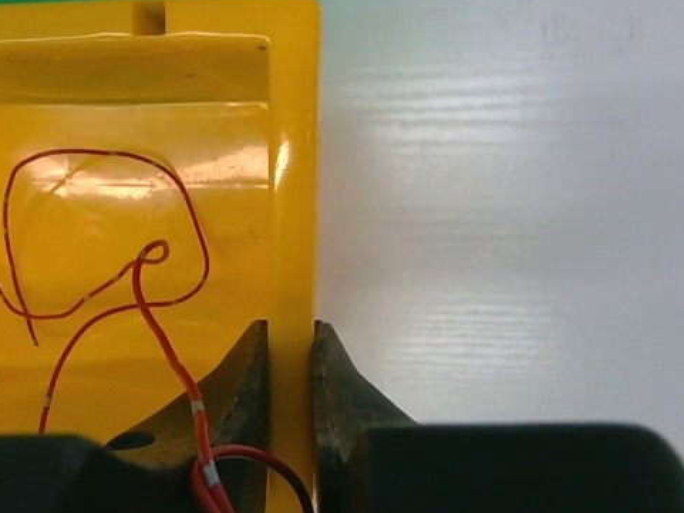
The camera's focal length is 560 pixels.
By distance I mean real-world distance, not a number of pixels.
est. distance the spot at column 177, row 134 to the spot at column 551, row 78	0.138 metres
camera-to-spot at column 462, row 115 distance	0.211 metres
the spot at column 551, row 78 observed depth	0.209 metres
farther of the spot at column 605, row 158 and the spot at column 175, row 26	the spot at column 605, row 158
